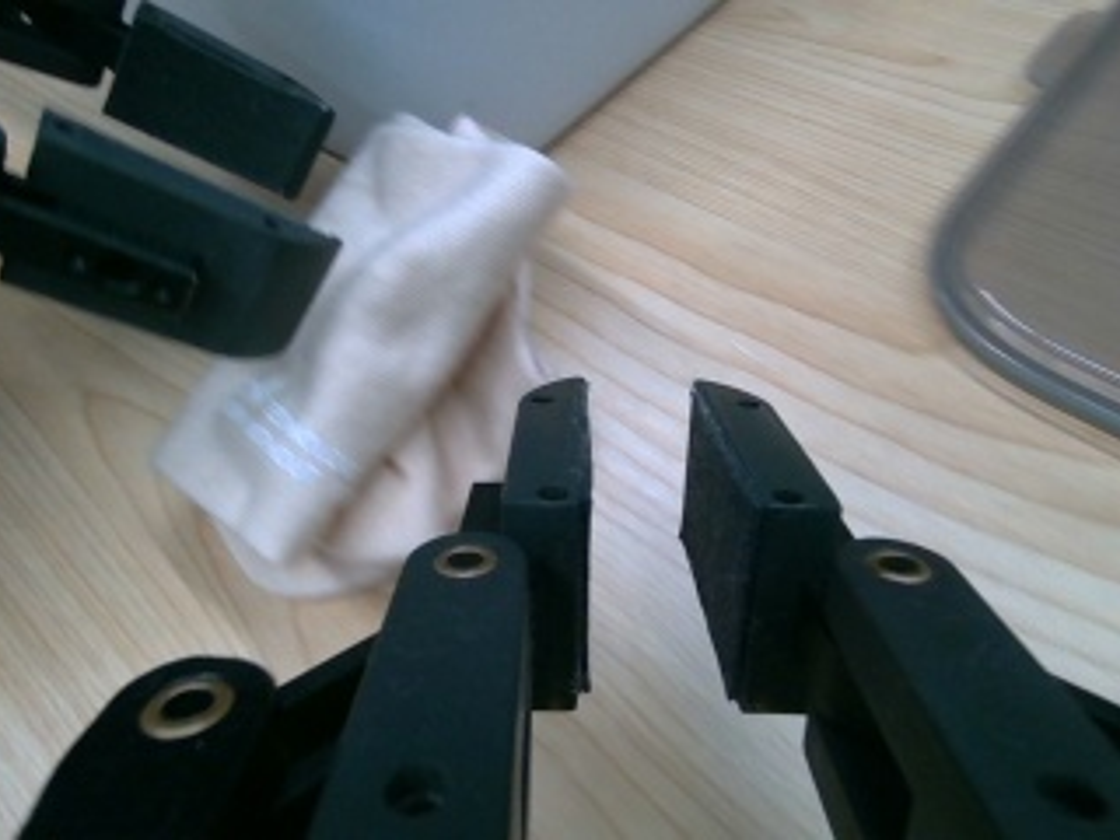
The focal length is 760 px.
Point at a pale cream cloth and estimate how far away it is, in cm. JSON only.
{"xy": [334, 442], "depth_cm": 12.9}
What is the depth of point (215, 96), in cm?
16.0
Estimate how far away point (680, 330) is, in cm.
17.1
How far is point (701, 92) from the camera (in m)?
0.220
